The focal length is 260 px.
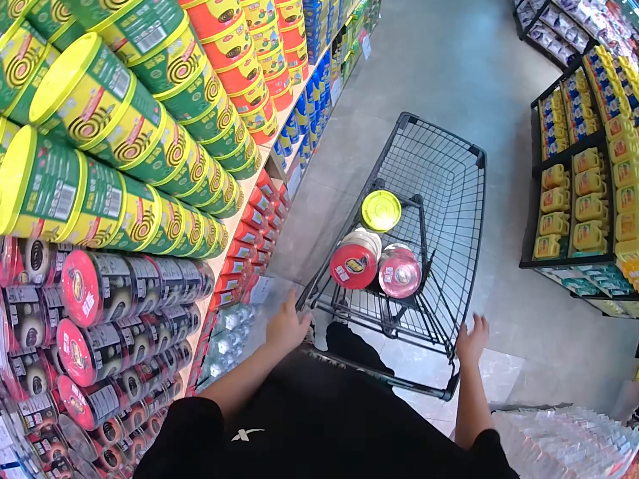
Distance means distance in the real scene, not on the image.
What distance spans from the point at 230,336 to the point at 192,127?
2.868 feet

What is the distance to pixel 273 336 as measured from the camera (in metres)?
0.519

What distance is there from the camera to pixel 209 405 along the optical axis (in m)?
0.341

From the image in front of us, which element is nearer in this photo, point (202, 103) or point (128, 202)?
point (128, 202)

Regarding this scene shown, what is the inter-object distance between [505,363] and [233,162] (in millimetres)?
1912

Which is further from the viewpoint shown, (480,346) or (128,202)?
(480,346)

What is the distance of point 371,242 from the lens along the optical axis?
838 millimetres

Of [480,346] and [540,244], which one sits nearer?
[480,346]

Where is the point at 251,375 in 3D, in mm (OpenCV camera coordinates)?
(-125, 249, 424)

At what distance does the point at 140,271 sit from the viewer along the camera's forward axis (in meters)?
0.434

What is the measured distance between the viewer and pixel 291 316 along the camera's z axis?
0.541 m

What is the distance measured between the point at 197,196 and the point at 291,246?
978mm

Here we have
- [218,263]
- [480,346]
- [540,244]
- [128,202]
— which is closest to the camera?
[128,202]

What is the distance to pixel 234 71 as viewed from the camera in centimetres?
48.3

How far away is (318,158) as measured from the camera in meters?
1.534

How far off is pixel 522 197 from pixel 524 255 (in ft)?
1.364

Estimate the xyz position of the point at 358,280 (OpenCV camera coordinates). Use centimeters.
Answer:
(11.5, 11.9, 75.3)

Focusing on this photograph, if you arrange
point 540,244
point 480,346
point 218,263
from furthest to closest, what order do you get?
point 540,244 → point 218,263 → point 480,346

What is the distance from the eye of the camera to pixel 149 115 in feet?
0.995

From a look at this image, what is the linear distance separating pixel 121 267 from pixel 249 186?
20.10 inches

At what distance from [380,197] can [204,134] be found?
607 millimetres

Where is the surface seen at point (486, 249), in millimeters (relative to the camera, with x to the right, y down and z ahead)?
(1119, 63, 1497)

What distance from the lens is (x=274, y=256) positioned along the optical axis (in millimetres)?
1505
